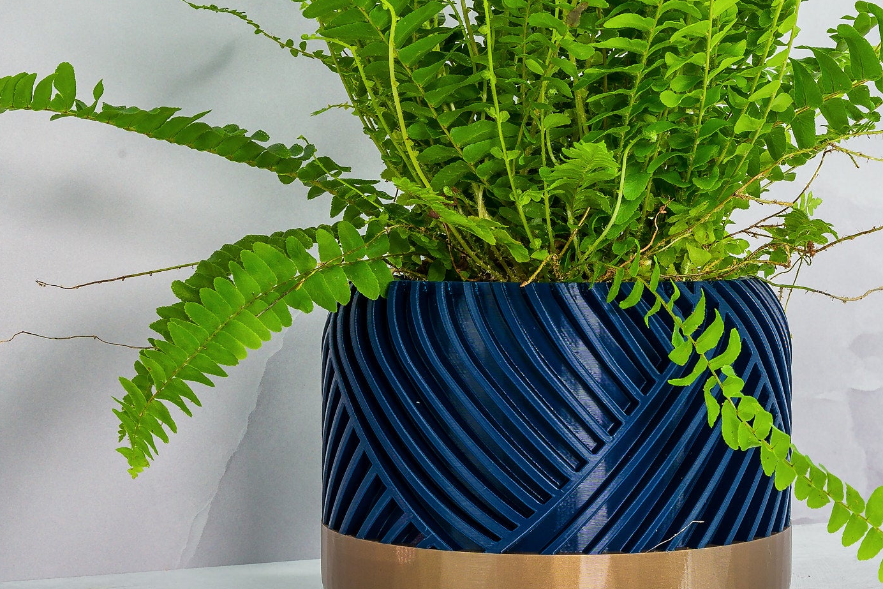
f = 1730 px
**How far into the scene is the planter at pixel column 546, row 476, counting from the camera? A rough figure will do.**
It's about 0.54 m away.

